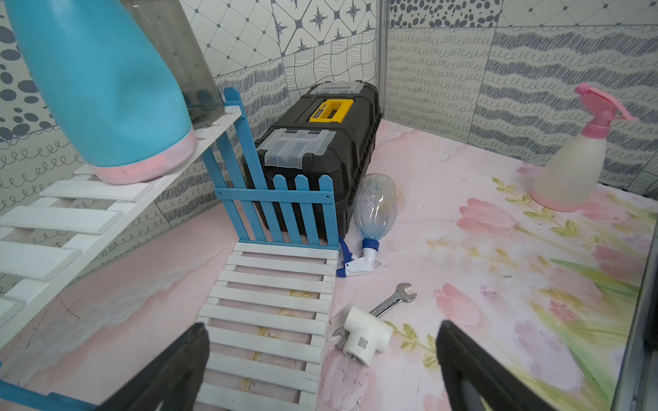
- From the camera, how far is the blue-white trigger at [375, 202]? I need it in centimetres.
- ~44.6 cm
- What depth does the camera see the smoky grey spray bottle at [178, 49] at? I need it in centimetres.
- ~22.0 cm
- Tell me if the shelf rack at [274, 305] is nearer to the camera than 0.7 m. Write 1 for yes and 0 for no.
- 1
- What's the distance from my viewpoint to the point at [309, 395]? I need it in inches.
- ~11.7 in
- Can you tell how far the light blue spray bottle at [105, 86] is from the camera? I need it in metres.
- ~0.156 m
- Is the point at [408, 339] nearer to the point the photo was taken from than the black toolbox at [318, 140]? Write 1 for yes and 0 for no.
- 1
